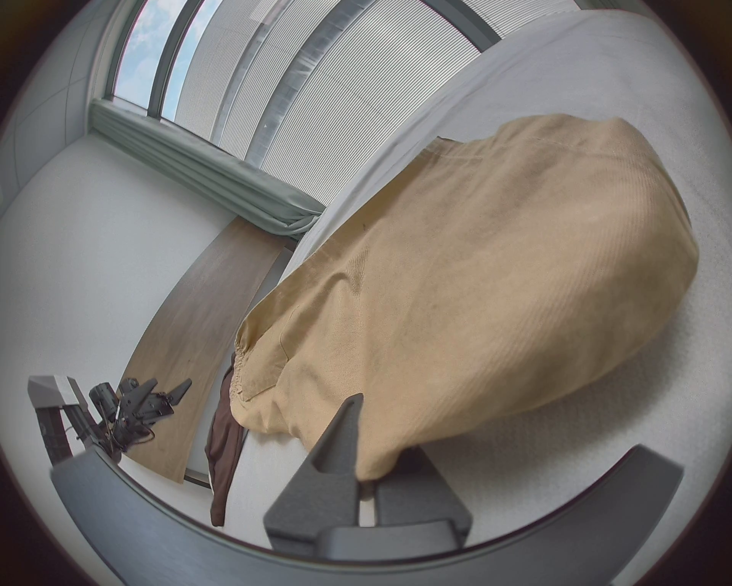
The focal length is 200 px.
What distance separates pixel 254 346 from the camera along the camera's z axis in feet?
1.032

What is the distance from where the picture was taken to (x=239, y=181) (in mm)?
960

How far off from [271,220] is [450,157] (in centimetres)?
120.4

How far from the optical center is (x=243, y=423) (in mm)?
203

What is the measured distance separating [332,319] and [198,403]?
2.947 ft

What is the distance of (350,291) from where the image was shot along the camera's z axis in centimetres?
17.1

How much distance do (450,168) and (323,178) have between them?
1128 millimetres

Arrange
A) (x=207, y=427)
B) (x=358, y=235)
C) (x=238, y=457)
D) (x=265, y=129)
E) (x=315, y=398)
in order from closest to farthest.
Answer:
1. (x=315, y=398)
2. (x=358, y=235)
3. (x=238, y=457)
4. (x=207, y=427)
5. (x=265, y=129)

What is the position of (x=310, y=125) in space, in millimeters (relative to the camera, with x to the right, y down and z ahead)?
(-291, -896, 834)

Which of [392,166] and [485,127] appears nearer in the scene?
[485,127]

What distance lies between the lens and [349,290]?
17.2cm

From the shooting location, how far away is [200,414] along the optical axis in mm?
580

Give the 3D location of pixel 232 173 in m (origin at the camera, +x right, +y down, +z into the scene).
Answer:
(-0.783, -0.711, 0.916)

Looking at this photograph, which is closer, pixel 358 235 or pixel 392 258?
pixel 392 258

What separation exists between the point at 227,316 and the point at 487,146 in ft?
3.566

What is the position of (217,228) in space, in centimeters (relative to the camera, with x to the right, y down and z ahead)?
(-93.6, -41.6, 103.4)

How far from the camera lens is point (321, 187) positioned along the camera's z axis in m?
1.109

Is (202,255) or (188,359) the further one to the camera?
(202,255)

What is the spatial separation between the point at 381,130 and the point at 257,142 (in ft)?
2.351

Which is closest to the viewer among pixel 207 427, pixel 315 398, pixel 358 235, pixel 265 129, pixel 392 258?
pixel 315 398

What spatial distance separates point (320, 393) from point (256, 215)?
1276 millimetres

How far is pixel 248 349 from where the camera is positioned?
0.329 meters

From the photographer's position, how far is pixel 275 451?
167 mm
